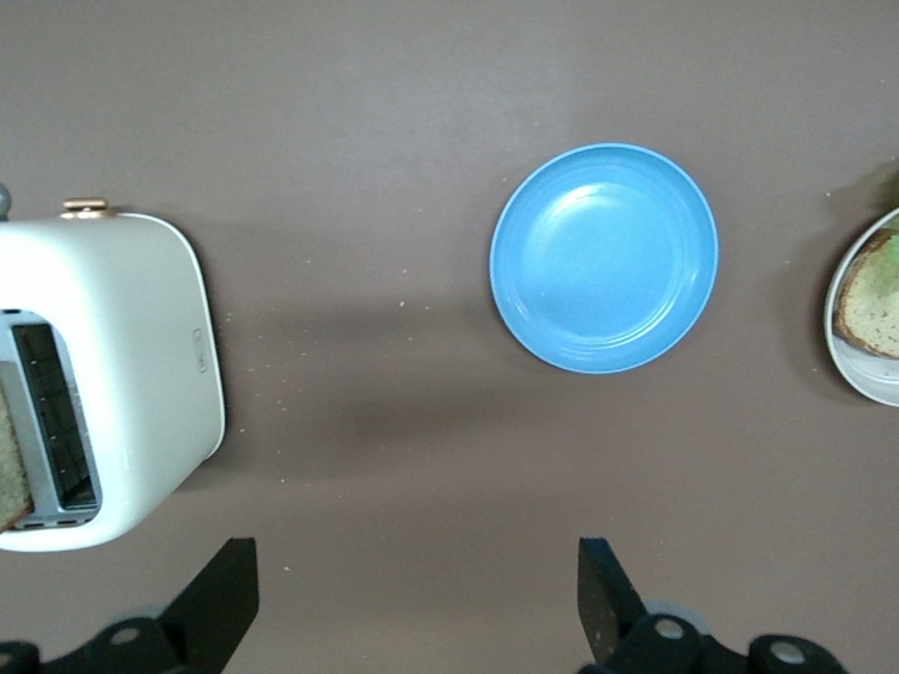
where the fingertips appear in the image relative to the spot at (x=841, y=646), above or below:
above
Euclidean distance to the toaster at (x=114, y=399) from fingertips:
28.1 cm
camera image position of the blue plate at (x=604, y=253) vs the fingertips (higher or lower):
higher
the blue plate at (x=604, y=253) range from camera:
48.4 cm
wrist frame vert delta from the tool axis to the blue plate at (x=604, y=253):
up by 11.3 cm
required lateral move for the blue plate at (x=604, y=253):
right
